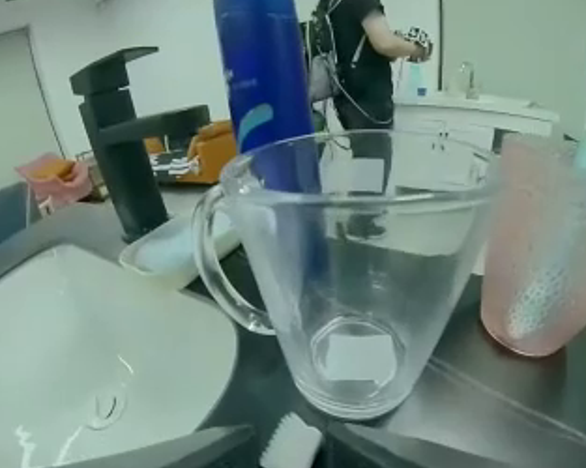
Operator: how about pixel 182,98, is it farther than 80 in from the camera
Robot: yes
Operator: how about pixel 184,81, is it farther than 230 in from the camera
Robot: no
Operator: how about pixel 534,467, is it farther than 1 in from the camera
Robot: yes
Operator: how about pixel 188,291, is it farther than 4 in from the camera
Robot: yes
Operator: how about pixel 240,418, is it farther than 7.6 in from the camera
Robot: no
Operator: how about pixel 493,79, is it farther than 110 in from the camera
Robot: no
